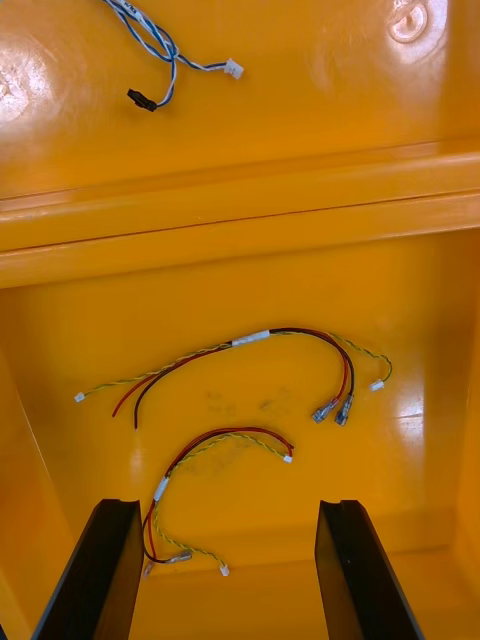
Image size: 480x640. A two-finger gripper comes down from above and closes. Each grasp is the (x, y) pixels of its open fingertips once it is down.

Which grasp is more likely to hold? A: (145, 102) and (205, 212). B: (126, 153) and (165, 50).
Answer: B

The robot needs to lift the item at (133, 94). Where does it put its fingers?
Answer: [[134, 130], [157, 77]]

